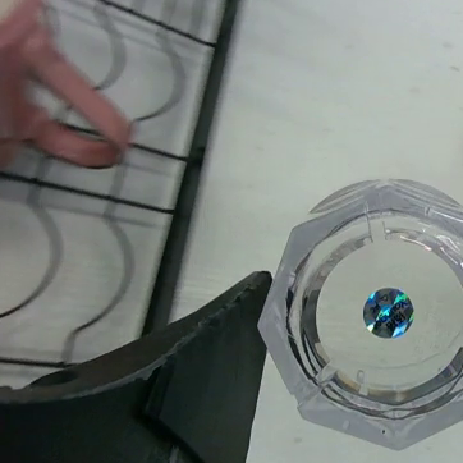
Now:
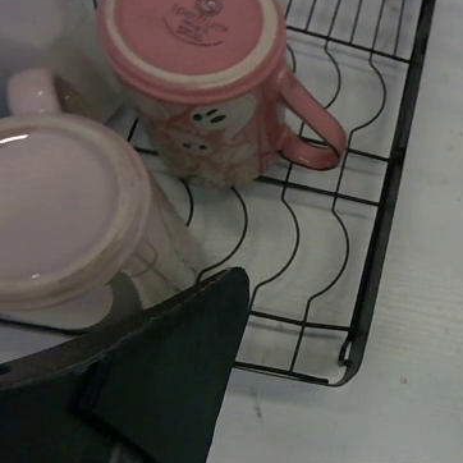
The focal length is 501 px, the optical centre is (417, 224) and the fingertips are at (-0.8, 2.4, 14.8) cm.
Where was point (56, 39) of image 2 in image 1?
out of view
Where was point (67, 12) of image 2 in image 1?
out of view
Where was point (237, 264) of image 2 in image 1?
out of view
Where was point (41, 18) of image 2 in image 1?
out of view
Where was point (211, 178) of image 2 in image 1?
out of view
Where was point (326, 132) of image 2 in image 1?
[101, 120]
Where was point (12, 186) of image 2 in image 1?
out of view
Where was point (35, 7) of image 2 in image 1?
out of view
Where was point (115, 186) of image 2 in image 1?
out of view
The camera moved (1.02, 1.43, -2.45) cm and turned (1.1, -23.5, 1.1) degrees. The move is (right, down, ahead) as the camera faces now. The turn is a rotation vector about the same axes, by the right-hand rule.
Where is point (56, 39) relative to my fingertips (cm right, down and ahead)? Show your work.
Match in image 1: out of view, so can't triangulate
Depth ~ 25.4 cm
Right of the camera ~ -18.6 cm
Down from the camera ~ -9.5 cm
From the fingertips = (right, down, depth) - fingertips = (-18.6, -9.5, 25.4) - (-0.8, 2.4, 14.8) = (-17.8, -11.9, 10.6) cm
Would the fingertips close on that exact spot? no
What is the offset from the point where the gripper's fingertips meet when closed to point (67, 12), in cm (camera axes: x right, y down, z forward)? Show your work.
Match in image 1: out of view, so can't triangulate
Depth ~ 25.7 cm
Right of the camera ~ -18.3 cm
Down from the camera ~ -11.0 cm
From the fingertips = (right, down, depth) - fingertips = (-18.3, -11.0, 25.7) - (-0.8, 2.4, 14.8) = (-17.5, -13.4, 10.9) cm
Would the fingertips close on that exact spot? no
